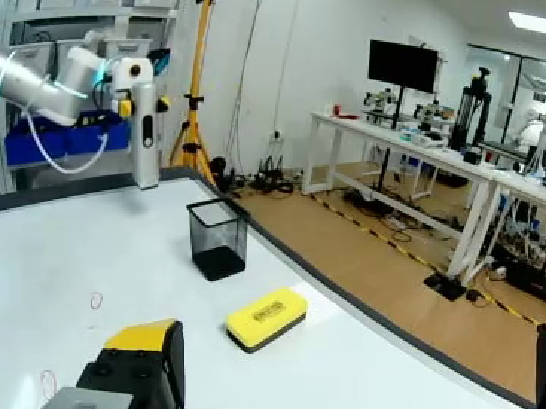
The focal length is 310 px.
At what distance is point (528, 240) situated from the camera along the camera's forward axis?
2011 mm

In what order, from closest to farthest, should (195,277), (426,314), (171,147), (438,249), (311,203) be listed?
1. (195,277)
2. (426,314)
3. (438,249)
4. (171,147)
5. (311,203)

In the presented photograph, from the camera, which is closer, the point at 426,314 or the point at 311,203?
the point at 426,314

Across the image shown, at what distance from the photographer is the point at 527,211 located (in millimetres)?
2287

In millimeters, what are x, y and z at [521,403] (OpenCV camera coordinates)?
(279, 260, 236)

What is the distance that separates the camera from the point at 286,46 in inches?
107.17

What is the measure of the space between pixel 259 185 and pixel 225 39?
52.76 inches

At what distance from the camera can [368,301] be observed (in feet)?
5.175

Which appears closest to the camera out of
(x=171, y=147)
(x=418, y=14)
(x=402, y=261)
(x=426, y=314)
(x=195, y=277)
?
(x=195, y=277)

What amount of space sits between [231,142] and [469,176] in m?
2.037

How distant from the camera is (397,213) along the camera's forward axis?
104.00 inches

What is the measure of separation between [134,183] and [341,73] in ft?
10.006

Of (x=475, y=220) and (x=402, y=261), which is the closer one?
(x=475, y=220)

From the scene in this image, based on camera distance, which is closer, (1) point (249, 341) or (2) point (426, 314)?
(1) point (249, 341)

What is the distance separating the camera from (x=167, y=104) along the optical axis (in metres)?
0.514

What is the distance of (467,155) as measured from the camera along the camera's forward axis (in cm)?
158.1

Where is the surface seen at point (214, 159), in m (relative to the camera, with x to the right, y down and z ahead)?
(-0.449, -0.328, 2.345)

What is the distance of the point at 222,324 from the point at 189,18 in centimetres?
236.2

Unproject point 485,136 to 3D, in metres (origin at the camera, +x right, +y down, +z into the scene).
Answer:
(3.758, -1.249, 4.590)

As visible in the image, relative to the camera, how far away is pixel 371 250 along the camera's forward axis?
6.745 ft

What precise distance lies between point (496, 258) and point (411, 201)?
3.831 feet

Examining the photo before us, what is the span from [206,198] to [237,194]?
201.3cm

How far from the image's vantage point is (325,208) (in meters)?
2.606
